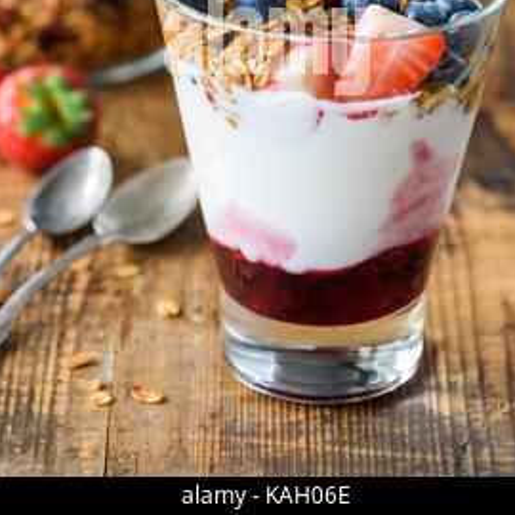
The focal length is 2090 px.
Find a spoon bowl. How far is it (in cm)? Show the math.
Pixel: (149, 203)
Opposite edges: (100, 235), (193, 174)
Apparent span = √((193 - 100)² + (235 - 174)²) = 111 px
Actual span ≈ 3.1 cm
Depth = focal length · actual span / apparent span = 2090 · 3.1 / 111 = 58.4 cm
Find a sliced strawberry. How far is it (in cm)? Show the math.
Pixel: (388, 58)
Opposite edges: (334, 94), (437, 33)
Apparent span = √((437 - 334)² + (94 - 33)²) = 120 px
Actual span ≈ 2.7 cm
Depth = focal length · actual span / apparent span = 2090 · 2.7 / 120 = 47.0 cm
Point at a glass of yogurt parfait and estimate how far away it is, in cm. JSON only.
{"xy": [325, 128], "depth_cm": 47.4}
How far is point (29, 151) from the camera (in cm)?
61.3
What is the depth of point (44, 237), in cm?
58.4
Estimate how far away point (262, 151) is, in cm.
48.4
